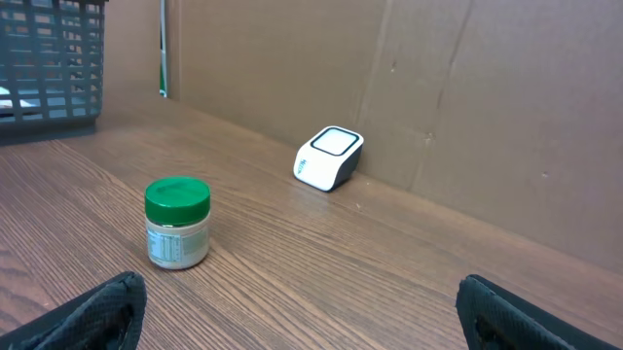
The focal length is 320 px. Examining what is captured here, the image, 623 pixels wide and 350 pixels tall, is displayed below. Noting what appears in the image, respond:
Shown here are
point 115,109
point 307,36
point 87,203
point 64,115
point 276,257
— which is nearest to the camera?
point 276,257

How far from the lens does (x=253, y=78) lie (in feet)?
2.656

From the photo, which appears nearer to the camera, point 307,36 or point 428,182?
point 428,182

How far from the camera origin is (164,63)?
41.44 inches

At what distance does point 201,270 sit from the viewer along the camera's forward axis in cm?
35.1

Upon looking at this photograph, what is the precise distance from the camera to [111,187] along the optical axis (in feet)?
1.553

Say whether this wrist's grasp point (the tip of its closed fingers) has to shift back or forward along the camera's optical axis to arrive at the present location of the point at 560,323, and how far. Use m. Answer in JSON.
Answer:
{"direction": "back", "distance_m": 0.028}

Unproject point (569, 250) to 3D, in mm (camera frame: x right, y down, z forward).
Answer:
(427, 125, 511)

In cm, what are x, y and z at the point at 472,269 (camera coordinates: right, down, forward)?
(22.7, 13.3, 43.5)

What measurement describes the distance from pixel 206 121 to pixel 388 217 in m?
0.553

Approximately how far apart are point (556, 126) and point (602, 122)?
5.1 cm

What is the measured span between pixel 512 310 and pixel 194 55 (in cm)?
102.6

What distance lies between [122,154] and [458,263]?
0.597 metres

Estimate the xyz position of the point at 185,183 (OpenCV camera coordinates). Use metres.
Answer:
(-0.138, 0.011, 0.353)

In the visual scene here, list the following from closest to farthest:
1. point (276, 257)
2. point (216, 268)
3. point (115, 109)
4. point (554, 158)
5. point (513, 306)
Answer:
point (513, 306)
point (216, 268)
point (276, 257)
point (554, 158)
point (115, 109)

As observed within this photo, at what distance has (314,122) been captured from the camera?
2.391 feet

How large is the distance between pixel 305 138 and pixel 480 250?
1.429ft

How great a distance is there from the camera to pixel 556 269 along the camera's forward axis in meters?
0.466

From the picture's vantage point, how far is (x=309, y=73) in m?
0.706

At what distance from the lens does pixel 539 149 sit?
1.639 ft

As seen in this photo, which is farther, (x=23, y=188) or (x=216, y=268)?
(x=23, y=188)

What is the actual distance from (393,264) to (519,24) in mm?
408

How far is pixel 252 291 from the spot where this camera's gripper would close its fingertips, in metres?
0.265

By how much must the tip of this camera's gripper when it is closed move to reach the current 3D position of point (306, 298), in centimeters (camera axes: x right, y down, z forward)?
(-0.2, 10.0, 24.4)

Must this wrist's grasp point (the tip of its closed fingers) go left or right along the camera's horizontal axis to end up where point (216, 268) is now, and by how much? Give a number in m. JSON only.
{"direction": "left", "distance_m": 0.104}

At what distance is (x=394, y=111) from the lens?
615 mm

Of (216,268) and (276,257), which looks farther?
(276,257)
